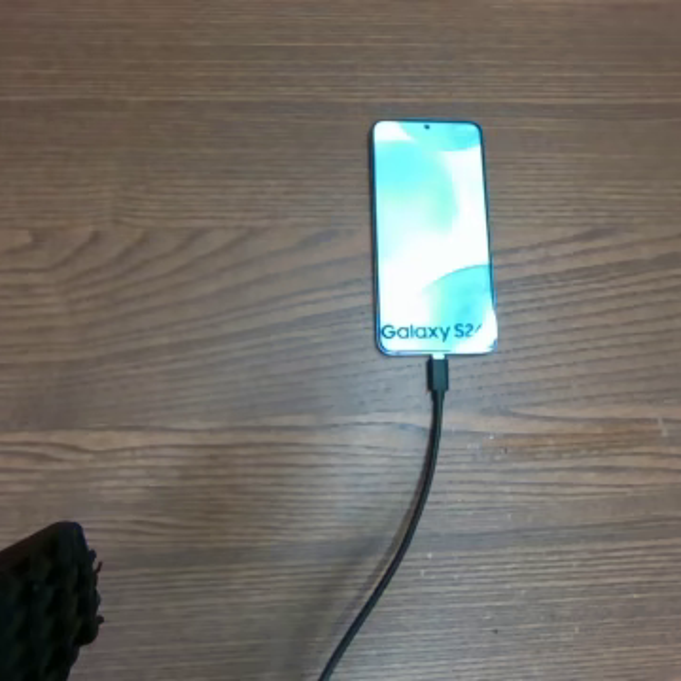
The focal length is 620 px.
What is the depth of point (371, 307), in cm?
39.0
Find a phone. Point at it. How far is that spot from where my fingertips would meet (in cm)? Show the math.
Where the fingertips would meet: at (387, 559), depth: about 9.5 cm
Phone: at (436, 296), depth: about 38.8 cm
Ahead = object depth - fingertip depth = 38.8 - 9.5 = 29.3 cm
Right of the fingertips: about 2.8 cm
Down from the fingertips: about -6.3 cm
Distance = sqrt(ahead^2 + right^2 + down^2) = sqrt(29.3^2 + 2.8^2 + (-6.3)^2) = 30.1 cm
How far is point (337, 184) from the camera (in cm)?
40.4
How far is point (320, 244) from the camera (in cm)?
39.4
